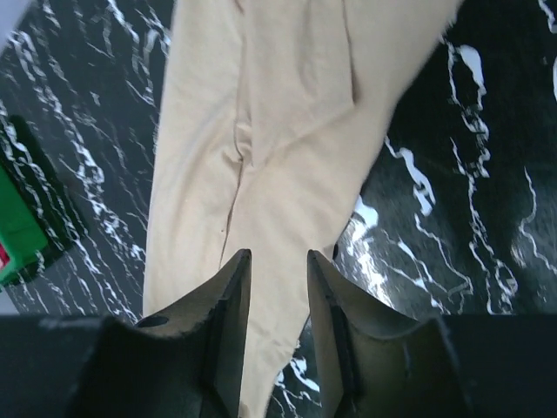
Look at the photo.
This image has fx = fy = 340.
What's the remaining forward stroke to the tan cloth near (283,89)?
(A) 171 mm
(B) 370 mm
(A)
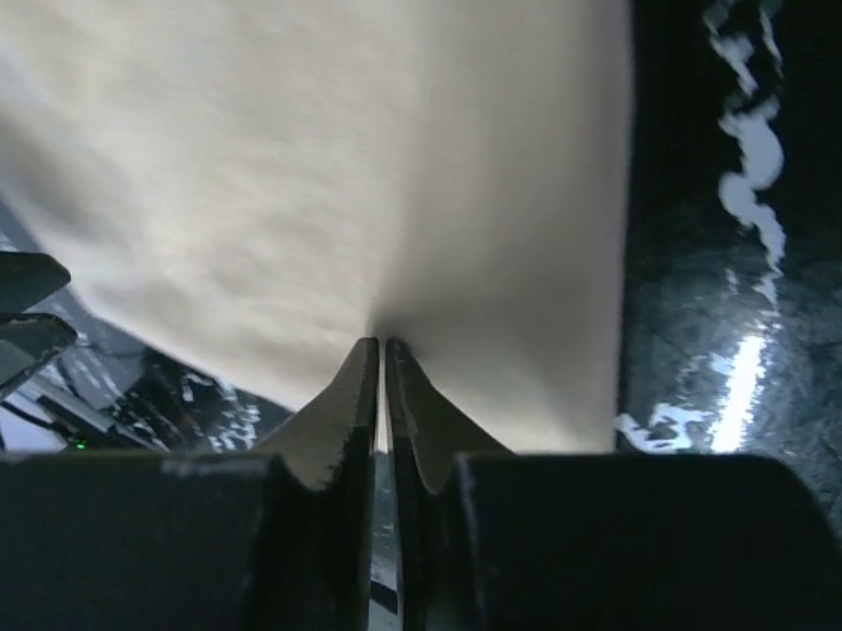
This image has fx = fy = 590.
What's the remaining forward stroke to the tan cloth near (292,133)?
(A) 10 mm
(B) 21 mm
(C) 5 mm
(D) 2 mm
(B)
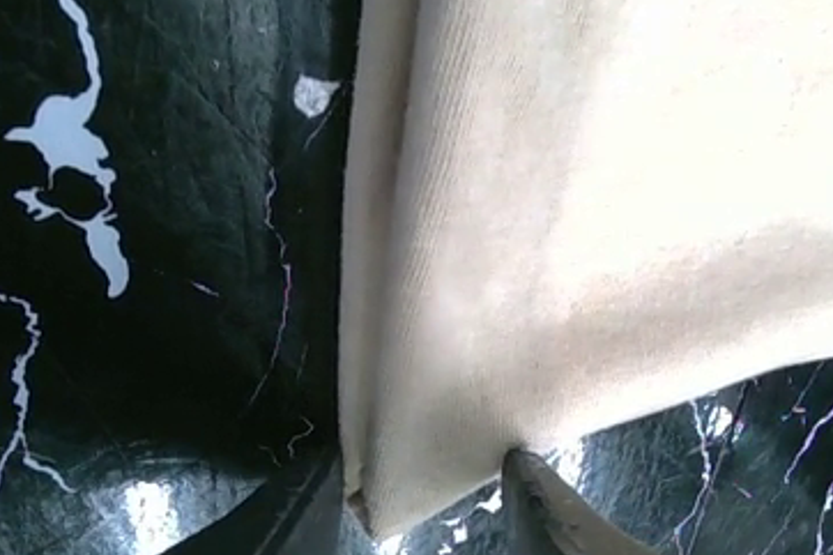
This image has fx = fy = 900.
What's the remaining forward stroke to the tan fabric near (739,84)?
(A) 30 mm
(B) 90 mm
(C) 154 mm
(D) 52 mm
(D)
